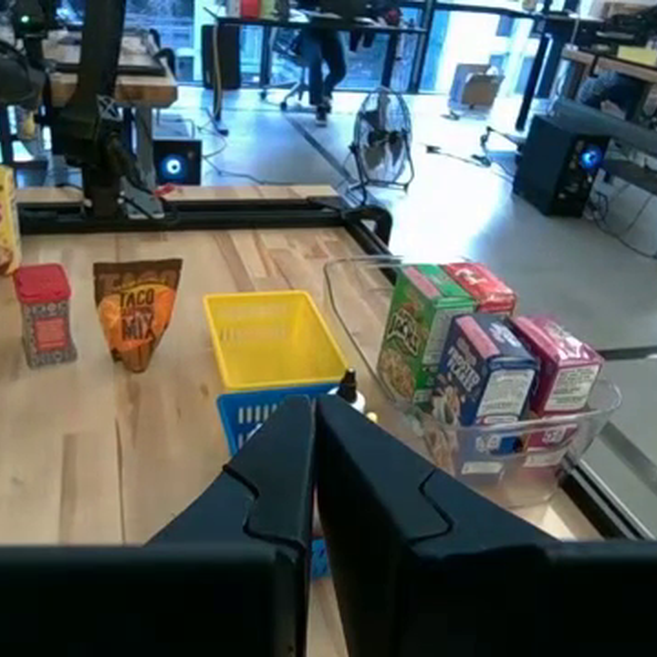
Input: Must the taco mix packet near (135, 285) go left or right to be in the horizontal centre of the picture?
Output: Right.
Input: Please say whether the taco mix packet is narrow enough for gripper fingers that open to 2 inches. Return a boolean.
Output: False
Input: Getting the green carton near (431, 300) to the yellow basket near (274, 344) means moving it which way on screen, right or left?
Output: Left.
